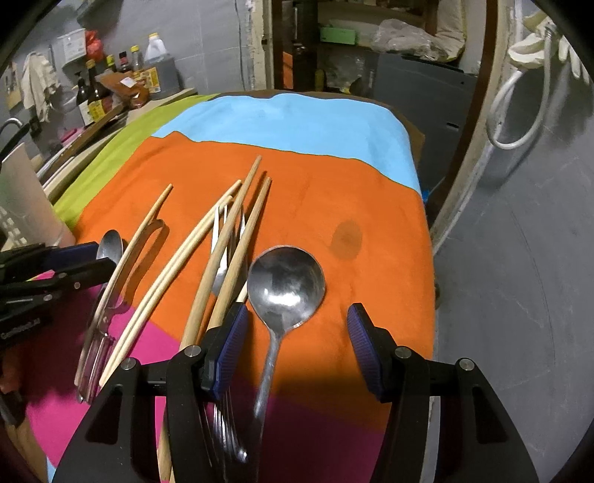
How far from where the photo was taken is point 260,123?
0.256 metres

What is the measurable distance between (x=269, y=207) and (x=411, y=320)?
0.127m

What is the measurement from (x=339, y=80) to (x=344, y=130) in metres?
1.679

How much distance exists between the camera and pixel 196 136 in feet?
0.819

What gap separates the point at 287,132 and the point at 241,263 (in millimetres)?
179

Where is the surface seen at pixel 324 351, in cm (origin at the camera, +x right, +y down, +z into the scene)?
(1.5, 5.2, 10.7)

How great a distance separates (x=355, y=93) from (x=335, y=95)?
4.059 feet

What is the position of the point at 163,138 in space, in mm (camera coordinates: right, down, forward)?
(-179, -149, 247)

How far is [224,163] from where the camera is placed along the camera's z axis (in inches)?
8.25

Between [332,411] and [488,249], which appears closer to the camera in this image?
[332,411]

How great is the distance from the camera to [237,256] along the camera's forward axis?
13.4cm

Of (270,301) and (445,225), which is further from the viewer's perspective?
(445,225)

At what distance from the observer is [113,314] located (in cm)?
11.5

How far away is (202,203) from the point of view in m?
0.177

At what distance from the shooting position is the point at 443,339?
0.730 metres

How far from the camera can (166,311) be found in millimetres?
120

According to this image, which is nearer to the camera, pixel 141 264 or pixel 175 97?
pixel 141 264

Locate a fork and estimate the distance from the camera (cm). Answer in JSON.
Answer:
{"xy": [220, 277], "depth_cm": 13.1}
